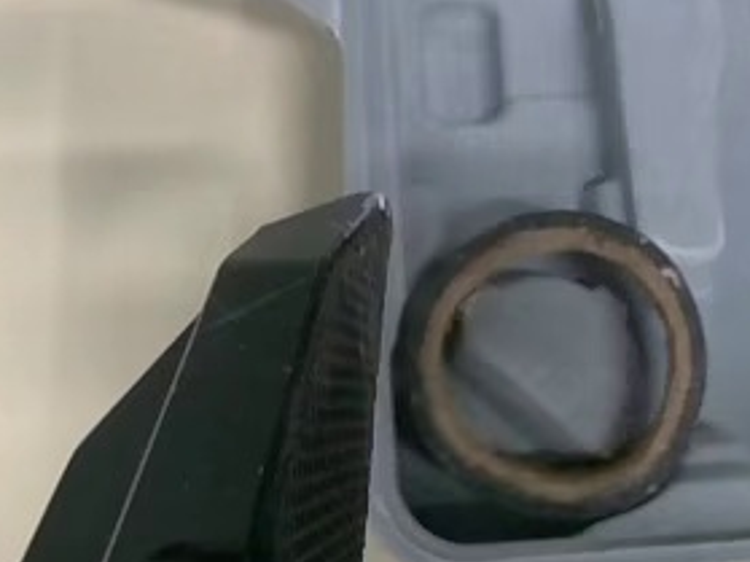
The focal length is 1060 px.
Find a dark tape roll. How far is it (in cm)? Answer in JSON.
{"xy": [541, 485], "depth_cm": 14.0}
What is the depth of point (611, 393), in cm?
15.2
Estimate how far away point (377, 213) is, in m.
0.09
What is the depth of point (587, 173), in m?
0.17
